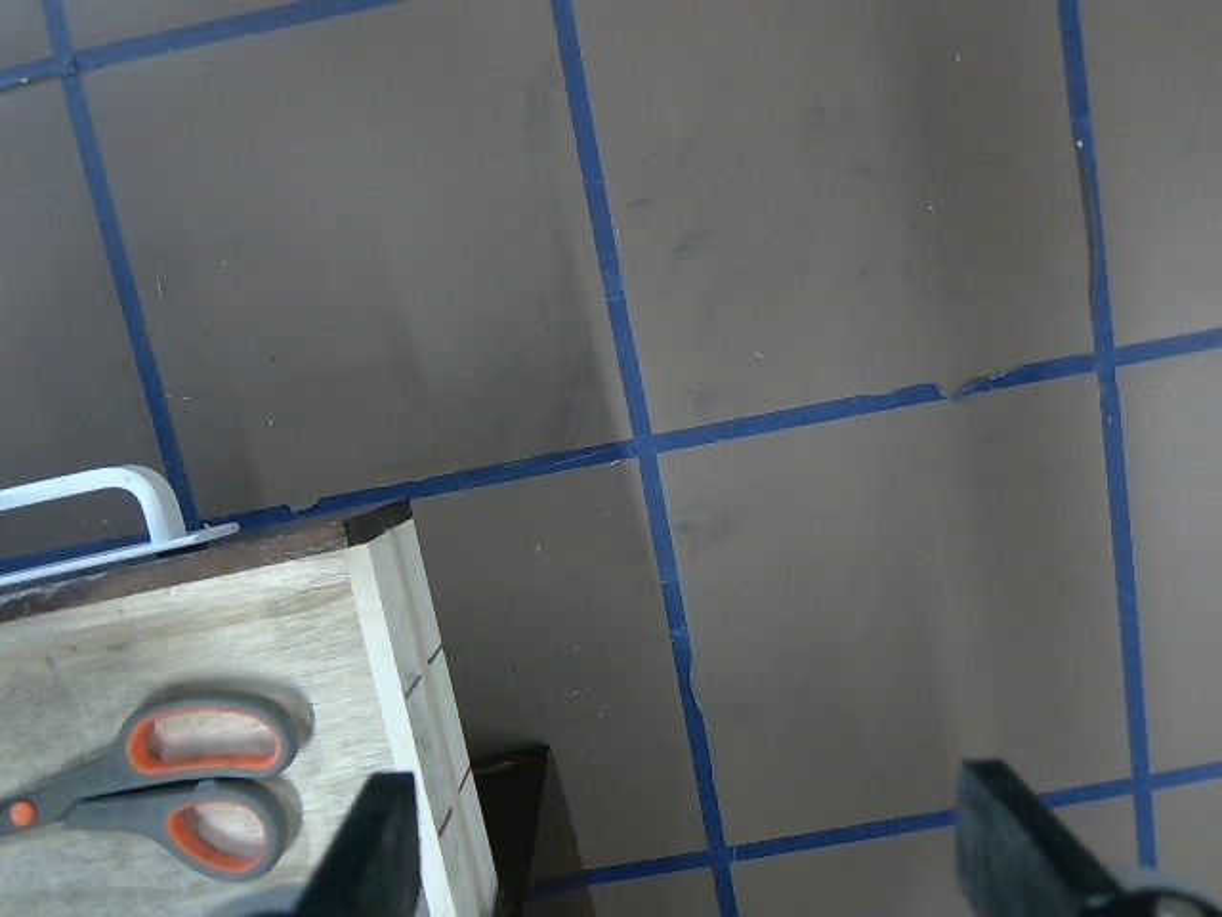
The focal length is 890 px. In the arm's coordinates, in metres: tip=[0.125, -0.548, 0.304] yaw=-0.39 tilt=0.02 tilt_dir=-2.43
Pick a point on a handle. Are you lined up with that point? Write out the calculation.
Handle: pixel (222, 826)
Where the gripper would land: (646, 502)
Error right in the picture ≈ -0.181 m
Error up in the picture ≈ -0.112 m
Picture right, in the arm's axes = (cos(yaw), sin(yaw)) = (cos(-0.39), sin(-0.39)) = (0.925, -0.380)
Picture up, in the arm's axes = (-sin(yaw), cos(yaw)) = (0.380, 0.925)
Move = error right * picture right + error up * picture up = -0.181 * (0.925, -0.380) + (-0.112) * (0.380, 0.925) = (-0.210, -0.035) m
New position = tip + move = (0.125, -0.548) + (-0.210, -0.035) = (-0.085, -0.583) m
Length of the move = sqrt((-0.210)^2 + (-0.035)^2) = 0.213 m
Lined up (within 0.02 m)? 0.213 >= 0.02, so no
